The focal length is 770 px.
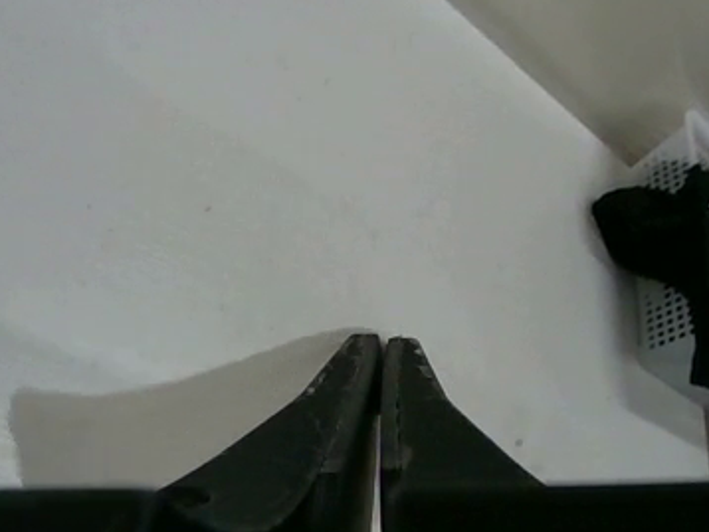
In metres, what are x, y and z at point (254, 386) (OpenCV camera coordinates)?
(-0.061, 0.075, 0.482)

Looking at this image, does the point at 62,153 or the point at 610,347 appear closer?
the point at 62,153

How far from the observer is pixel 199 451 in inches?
17.52

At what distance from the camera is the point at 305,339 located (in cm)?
52.1

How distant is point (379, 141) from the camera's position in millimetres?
635

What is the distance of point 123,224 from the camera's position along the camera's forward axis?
45.4 cm

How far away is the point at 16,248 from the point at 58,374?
69 mm

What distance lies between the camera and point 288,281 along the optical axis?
1.723 feet

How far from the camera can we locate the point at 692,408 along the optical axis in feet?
2.938

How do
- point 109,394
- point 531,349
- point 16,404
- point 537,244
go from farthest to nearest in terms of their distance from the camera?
point 537,244, point 531,349, point 109,394, point 16,404

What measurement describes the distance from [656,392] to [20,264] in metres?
0.686

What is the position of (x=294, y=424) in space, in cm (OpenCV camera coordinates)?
(-0.8, 2.1, 10.2)

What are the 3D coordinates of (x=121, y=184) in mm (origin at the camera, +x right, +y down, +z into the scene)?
(-135, -48, 460)

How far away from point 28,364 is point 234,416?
12.3cm

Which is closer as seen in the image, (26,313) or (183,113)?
(26,313)

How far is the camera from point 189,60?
0.523m

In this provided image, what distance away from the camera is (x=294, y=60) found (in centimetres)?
59.4

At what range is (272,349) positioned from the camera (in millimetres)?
501

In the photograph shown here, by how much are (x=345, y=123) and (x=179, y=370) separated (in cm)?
25.5

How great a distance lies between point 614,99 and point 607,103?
0.010 meters

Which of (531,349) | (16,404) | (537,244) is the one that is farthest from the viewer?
(537,244)

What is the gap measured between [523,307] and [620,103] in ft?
1.169

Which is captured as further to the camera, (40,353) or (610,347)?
(610,347)
